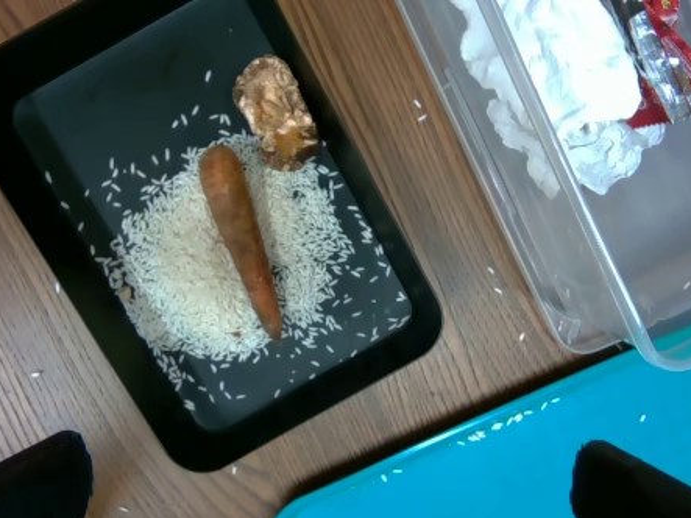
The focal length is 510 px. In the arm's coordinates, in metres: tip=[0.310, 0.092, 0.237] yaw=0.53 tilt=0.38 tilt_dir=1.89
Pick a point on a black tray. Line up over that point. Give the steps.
Black tray: at (74, 99)
Spot straight below the gripper: (301, 302)
Error right in the picture ~ -0.142 m
Error up in the picture ~ 0.126 m
Picture right, in the arm's axes = (cos(yaw), sin(yaw)) = (cos(0.53), sin(0.53)) = (0.863, 0.506)
Picture up, in the arm's axes = (-sin(yaw), cos(yaw)) = (-0.506, 0.863)
Move = error right * picture right + error up * picture up = -0.142 * (0.863, 0.506) + 0.126 * (-0.506, 0.863) = (-0.186, 0.037) m
Goal = tip + move = (0.310, 0.092) + (-0.186, 0.037) = (0.124, 0.129) m
Distance to move = sqrt((-0.186)**2 + 0.037**2) = 0.190 m
Lined up before the move (within 0.02 m)? 0.190 >= 0.02, so no
